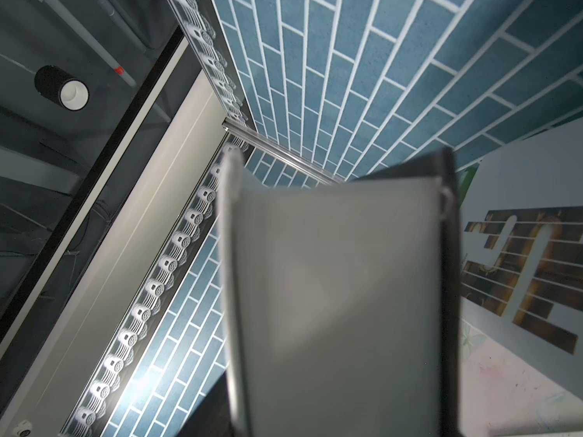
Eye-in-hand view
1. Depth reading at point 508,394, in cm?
approx. 52.5 cm
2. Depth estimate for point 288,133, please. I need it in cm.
approx. 74.1 cm
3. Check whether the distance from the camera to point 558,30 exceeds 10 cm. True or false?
true
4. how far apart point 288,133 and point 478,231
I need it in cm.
approx. 57.7 cm
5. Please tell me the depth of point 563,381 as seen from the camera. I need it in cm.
approx. 12.8 cm
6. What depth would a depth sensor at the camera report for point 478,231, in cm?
approx. 24.9 cm
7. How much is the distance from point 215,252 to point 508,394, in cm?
approx. 81.7 cm
